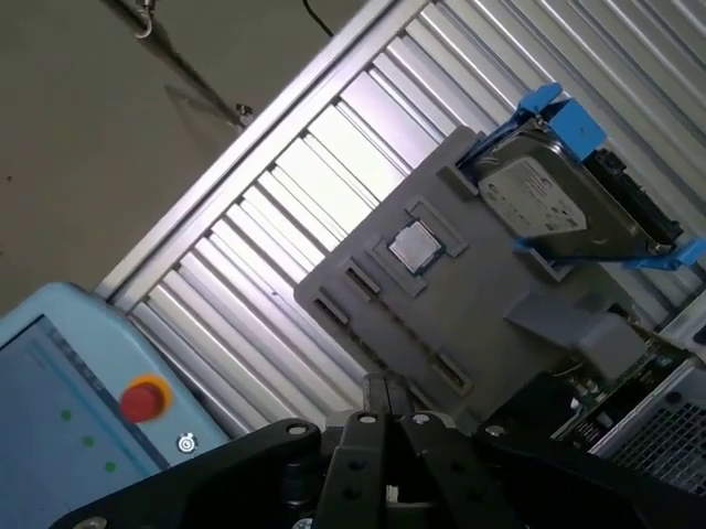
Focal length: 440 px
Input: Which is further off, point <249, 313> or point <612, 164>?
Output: Point <249, 313> is further away.
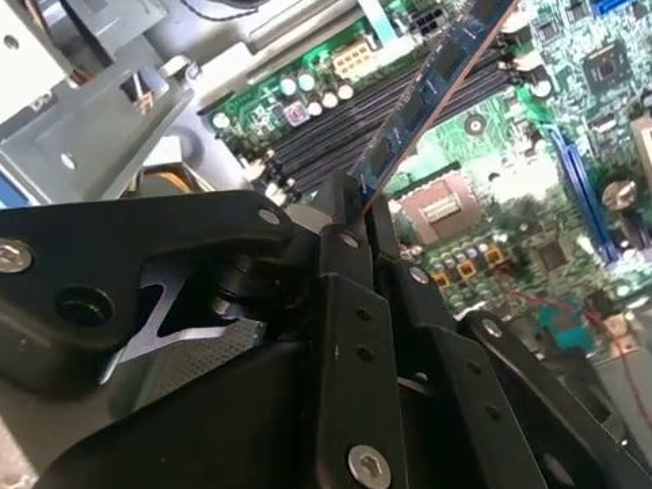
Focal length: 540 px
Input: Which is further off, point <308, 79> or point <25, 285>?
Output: Point <308, 79> is further away.
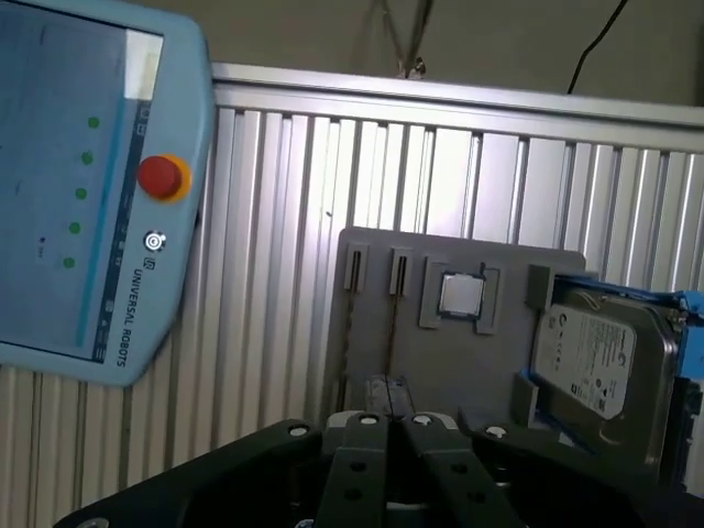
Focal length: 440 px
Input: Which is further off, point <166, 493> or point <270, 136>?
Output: Point <270, 136> is further away.
